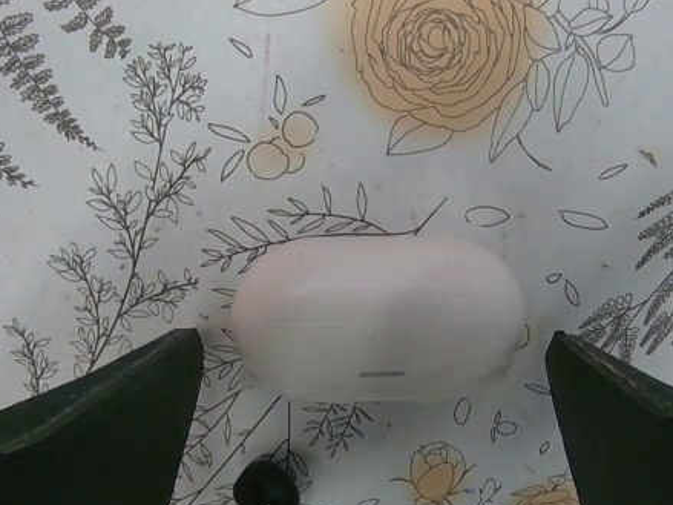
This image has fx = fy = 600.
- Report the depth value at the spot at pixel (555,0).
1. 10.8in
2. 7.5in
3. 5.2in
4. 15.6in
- 3.
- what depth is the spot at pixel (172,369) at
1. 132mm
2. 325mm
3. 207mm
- 1.
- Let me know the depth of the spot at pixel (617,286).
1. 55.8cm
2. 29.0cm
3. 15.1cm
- 3.
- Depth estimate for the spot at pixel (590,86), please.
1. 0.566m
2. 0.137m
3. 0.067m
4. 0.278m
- 2.
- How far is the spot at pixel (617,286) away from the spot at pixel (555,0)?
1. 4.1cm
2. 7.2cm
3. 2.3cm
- 2.
